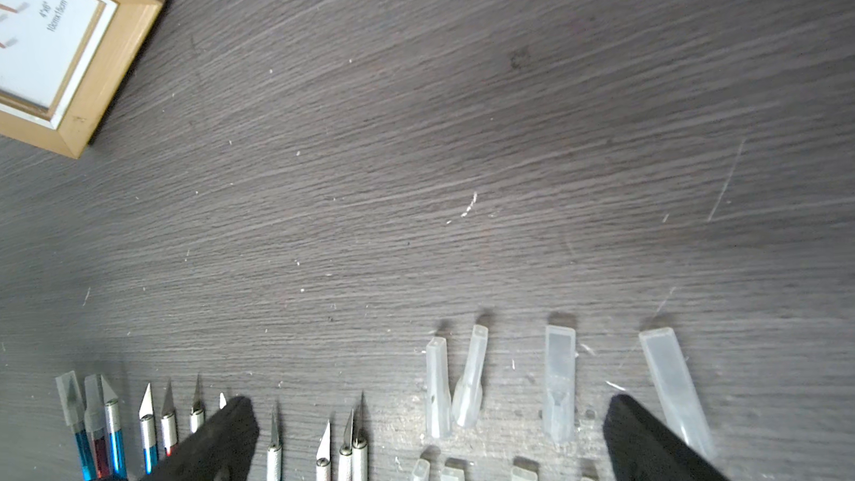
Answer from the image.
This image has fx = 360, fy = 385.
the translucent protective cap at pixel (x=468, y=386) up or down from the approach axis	Down.
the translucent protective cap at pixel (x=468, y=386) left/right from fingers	Right by 0.013 metres.
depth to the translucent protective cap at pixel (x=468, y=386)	0.167 metres.
